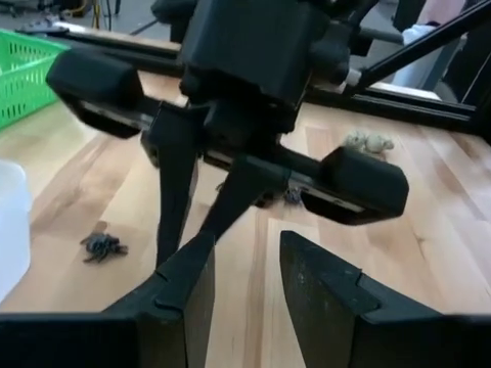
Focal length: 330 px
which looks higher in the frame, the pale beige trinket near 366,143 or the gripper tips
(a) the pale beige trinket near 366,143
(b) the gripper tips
a
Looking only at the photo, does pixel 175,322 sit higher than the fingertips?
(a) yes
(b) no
b
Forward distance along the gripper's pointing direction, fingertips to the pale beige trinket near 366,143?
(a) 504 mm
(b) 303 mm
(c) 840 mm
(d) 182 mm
b
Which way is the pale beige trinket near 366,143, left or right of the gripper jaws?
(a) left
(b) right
b
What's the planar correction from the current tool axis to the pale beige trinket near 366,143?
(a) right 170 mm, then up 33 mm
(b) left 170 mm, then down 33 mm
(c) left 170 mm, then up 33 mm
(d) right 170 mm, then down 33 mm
d
